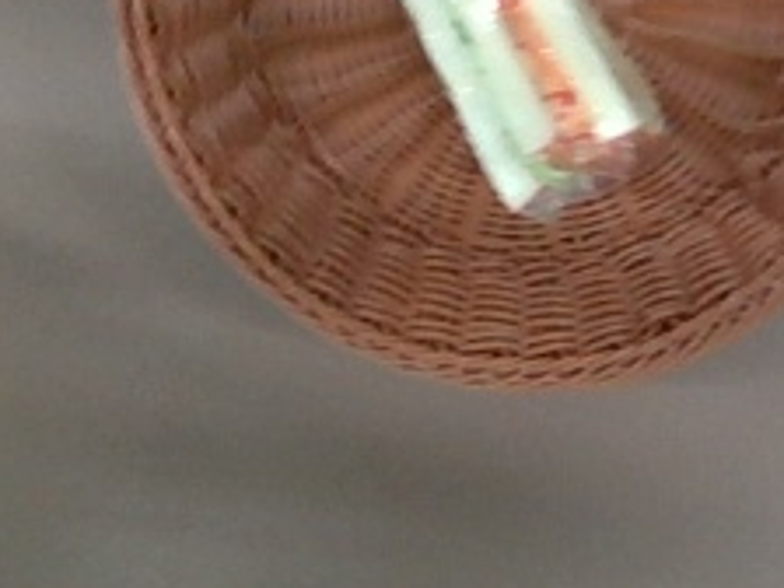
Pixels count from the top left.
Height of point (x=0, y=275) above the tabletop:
0 cm.
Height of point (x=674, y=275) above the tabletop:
3 cm.
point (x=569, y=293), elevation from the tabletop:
3 cm.
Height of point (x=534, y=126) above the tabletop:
12 cm.
